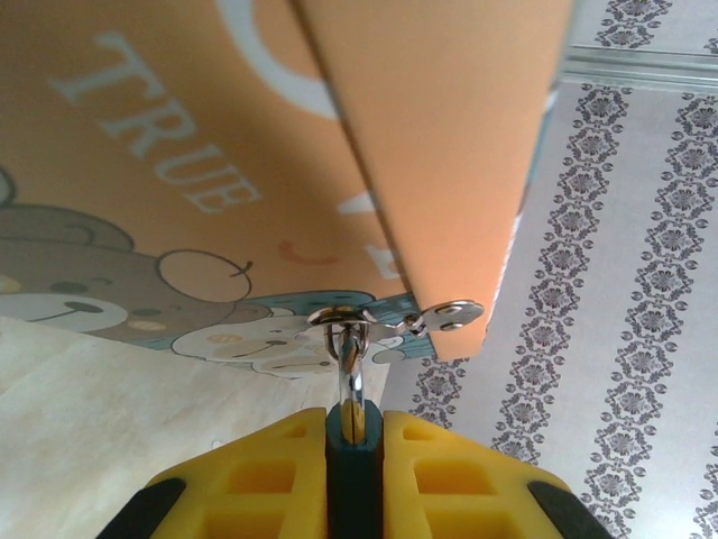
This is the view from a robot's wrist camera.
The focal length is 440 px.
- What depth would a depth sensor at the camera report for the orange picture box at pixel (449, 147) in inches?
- roughly 1.7 inches
